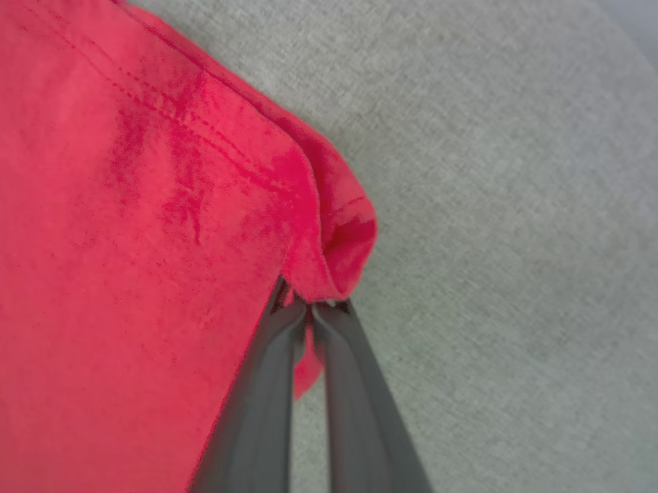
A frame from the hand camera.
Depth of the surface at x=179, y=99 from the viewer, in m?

I'd estimate 0.100 m.

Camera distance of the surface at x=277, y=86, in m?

0.104 m.

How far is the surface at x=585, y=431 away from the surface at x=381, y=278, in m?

Best guess: 0.117 m.

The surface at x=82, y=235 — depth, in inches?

About 4.1 in.

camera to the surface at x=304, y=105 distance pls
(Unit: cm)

I'd estimate 10.6 cm.

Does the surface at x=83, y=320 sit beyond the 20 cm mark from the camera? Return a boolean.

False

